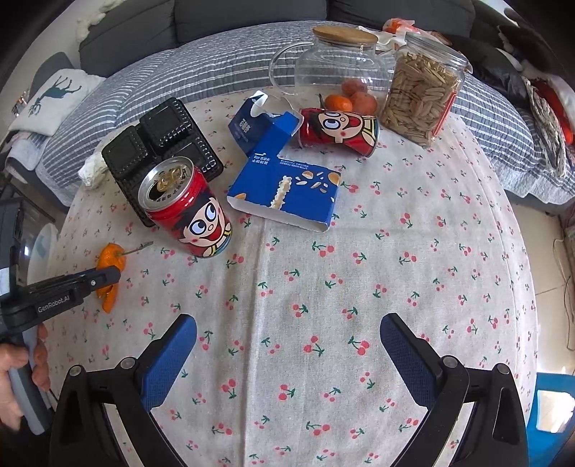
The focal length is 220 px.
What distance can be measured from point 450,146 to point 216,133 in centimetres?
35.3

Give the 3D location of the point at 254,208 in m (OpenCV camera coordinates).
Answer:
(-0.031, -0.039, 0.193)

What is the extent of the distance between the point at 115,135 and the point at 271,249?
1.499 ft

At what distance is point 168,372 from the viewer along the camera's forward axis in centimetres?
7.1

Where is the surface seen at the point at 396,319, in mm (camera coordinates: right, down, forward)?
(51, 32, 94)

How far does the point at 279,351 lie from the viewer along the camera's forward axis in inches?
6.31

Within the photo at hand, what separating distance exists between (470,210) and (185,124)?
0.340 meters

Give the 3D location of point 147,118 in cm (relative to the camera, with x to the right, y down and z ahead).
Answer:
(-14.8, -14.0, 16.4)

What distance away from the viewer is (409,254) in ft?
0.606

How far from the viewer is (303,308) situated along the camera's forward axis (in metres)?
0.173

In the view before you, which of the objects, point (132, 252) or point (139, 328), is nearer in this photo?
point (139, 328)

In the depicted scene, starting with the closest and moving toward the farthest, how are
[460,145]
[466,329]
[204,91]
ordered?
1. [466,329]
2. [460,145]
3. [204,91]

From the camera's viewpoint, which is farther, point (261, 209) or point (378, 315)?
point (261, 209)

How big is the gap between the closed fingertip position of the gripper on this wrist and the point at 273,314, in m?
0.047

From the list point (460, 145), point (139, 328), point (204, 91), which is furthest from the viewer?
point (204, 91)

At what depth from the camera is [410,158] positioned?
0.759 feet

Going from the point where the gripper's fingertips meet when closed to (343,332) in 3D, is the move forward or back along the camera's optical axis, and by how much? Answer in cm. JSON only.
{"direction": "forward", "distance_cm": 3.4}

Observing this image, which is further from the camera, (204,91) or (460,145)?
(204,91)

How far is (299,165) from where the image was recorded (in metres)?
0.197

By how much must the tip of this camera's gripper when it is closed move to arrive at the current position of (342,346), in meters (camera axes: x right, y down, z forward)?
(0.041, 0.037, 0.030)

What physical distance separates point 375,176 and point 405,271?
10.9cm

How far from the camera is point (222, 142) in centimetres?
26.1

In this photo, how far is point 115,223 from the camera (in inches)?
9.00

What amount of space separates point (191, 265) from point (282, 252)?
90 mm

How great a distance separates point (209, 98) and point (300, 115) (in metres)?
0.234

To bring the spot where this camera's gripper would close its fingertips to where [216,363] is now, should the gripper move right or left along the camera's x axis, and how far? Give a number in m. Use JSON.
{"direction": "left", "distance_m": 0.062}

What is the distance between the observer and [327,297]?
0.575 feet
